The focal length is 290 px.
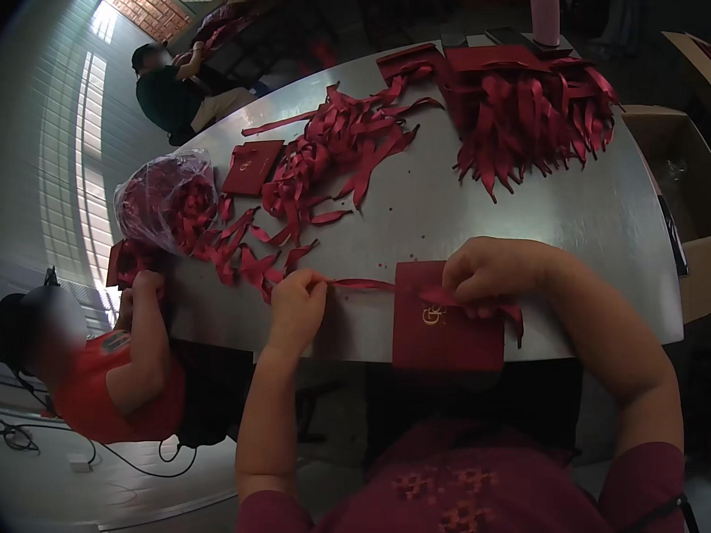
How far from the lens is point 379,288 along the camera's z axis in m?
0.397

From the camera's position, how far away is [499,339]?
1.015 feet

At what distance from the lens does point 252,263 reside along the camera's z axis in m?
0.506

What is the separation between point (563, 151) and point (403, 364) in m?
0.391

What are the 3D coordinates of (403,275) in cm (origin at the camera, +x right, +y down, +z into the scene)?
(6.1, 1.2, 36.6)

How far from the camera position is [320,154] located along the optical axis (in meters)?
0.476

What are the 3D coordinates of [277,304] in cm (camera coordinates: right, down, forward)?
(-9.8, 4.6, 35.1)

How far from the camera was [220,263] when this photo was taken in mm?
549

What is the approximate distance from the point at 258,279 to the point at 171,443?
1.918 ft

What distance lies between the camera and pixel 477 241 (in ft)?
0.910

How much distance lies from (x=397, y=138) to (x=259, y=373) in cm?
41.4

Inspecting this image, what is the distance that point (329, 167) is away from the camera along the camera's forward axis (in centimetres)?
51.3

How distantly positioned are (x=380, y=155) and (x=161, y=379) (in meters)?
0.582

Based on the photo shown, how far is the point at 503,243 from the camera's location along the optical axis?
0.835 feet

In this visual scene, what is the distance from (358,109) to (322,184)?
16.2cm

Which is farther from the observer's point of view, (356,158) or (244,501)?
(356,158)

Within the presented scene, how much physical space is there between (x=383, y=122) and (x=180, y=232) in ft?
1.715

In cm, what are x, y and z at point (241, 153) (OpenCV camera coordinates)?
(-27.2, -26.9, 60.9)

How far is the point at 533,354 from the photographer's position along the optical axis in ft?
1.132
